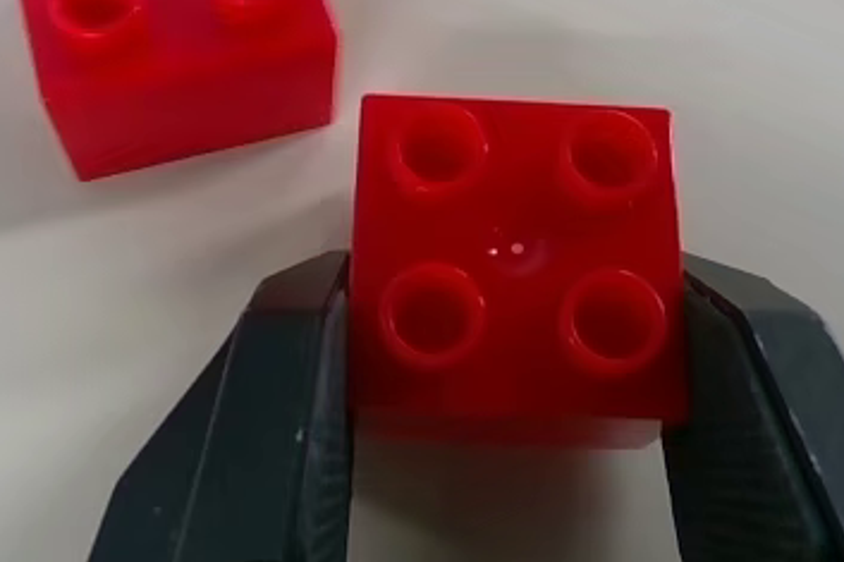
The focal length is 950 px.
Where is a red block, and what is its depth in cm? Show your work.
Location: (512, 261)
Edges: (351, 265), (683, 277)
Size in pixels = sqrt((683 - 351)^2 + (277 - 265)^2) = 332 px
Real size ≈ 3.3 cm
Distance from the camera = focal length * real size / size in pixels = 950 * 3.3 / 332 = 9.4 cm
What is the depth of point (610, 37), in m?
0.124
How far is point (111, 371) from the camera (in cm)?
11.0
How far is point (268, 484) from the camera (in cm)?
6.5
